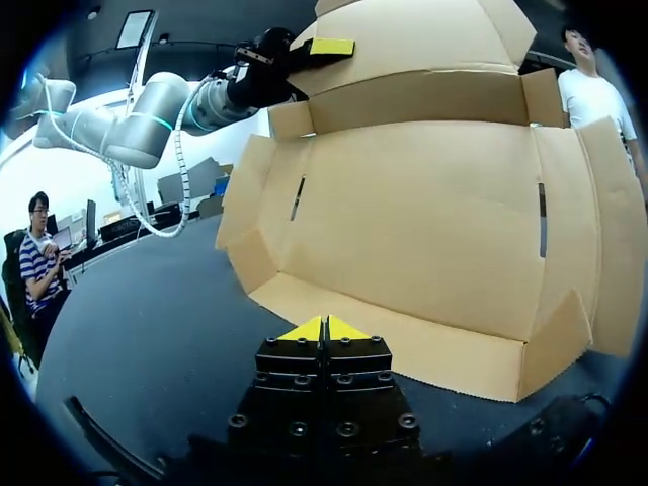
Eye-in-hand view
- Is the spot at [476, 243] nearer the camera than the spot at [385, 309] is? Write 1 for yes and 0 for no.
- 1
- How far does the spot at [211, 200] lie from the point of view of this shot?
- about 1472 mm
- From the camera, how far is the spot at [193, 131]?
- about 311 mm
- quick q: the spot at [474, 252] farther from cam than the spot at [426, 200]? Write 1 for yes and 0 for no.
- 0
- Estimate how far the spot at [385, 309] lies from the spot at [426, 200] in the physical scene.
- about 71 mm
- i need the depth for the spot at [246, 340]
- about 107 mm
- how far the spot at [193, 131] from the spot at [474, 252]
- about 456 mm
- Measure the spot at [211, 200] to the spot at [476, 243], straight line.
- about 1723 mm
